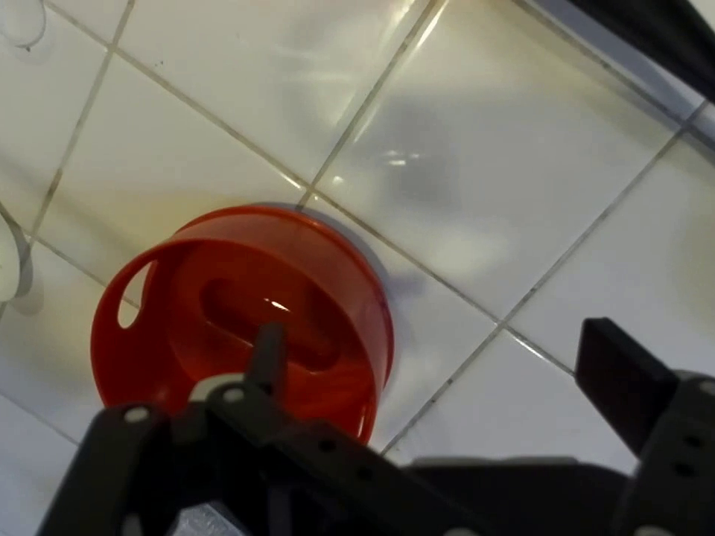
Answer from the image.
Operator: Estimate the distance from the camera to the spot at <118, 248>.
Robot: 0.28 meters
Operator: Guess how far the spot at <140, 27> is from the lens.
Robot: 0.24 meters
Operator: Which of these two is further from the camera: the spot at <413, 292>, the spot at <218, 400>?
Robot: the spot at <413, 292>
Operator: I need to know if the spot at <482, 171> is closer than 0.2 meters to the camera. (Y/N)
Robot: N
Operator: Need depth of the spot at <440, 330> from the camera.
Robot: 0.27 meters
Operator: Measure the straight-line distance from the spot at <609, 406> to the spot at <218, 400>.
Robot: 0.10 meters
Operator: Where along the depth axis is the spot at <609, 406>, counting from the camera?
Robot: 0.14 meters
